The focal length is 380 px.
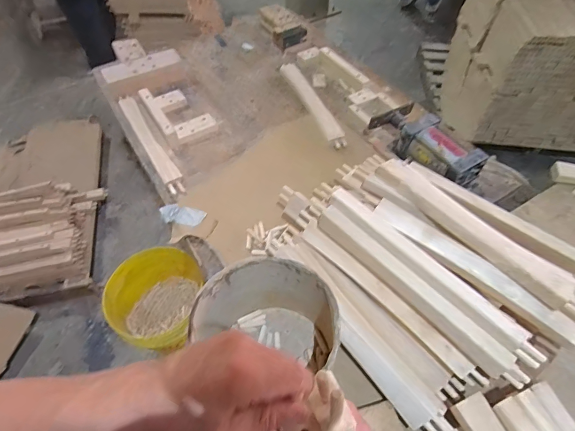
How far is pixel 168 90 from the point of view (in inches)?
44.54

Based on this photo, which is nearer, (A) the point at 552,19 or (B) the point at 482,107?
(A) the point at 552,19

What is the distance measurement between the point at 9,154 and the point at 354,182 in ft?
6.275

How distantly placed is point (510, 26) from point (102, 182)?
195.9 cm

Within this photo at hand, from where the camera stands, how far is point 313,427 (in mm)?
300

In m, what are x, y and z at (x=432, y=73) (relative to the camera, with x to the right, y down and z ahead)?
(0.846, -0.827, 2.186)

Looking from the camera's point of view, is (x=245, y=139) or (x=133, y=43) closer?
(x=245, y=139)

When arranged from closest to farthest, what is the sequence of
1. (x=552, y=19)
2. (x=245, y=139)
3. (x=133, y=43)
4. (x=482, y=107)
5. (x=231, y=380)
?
(x=231, y=380) < (x=245, y=139) < (x=133, y=43) < (x=552, y=19) < (x=482, y=107)

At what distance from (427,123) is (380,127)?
0.146 metres

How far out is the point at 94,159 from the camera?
193.3cm

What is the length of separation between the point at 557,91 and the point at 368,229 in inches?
58.02

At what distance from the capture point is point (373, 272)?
2.177 ft

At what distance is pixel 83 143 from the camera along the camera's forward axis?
6.395ft

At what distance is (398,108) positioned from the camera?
0.978 meters

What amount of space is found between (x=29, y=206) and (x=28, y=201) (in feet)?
0.094

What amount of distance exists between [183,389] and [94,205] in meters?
1.655

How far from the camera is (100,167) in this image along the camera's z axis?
1912 millimetres

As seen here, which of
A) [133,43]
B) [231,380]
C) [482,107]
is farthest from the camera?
[482,107]

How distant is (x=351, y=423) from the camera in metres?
0.300

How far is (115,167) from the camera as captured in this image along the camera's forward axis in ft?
6.331

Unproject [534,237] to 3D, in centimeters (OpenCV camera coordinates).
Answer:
(46.1, 4.2, 70.1)

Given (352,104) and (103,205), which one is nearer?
(352,104)

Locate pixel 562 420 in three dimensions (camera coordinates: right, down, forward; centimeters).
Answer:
(39.1, 29.2, 53.5)
